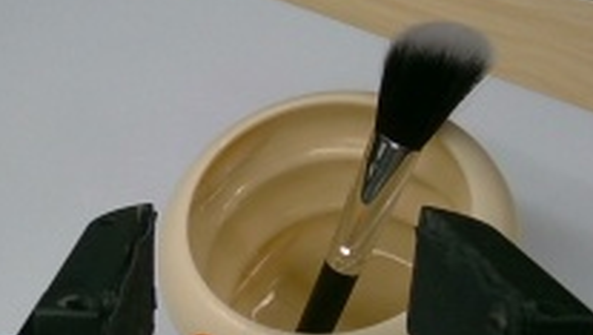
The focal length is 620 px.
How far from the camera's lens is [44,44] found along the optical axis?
0.413m

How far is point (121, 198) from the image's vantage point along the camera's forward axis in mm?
317

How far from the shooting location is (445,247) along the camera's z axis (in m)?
0.090

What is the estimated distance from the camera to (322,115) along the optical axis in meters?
0.204

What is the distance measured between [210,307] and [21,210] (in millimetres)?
208

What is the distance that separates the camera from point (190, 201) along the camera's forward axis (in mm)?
181

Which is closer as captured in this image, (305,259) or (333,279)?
(333,279)

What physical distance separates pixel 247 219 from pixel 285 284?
0.040 metres

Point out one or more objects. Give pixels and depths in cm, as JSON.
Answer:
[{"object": "pot", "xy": [459, 170], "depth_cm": 17.9}, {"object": "brush", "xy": [396, 133], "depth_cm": 17.6}]

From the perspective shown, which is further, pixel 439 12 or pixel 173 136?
pixel 439 12

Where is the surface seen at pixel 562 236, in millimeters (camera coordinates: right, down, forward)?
(107, 28, 266)

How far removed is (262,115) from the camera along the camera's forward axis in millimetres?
201

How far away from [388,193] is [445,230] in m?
0.093

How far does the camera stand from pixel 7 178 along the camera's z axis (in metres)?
0.341

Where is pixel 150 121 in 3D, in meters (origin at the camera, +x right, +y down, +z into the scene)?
(-0.083, -0.026, 0.348)

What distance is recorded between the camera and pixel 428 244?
0.095 meters

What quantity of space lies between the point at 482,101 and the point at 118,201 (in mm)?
188

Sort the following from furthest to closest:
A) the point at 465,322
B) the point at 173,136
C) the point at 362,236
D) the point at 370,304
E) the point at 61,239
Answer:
the point at 173,136, the point at 61,239, the point at 370,304, the point at 362,236, the point at 465,322
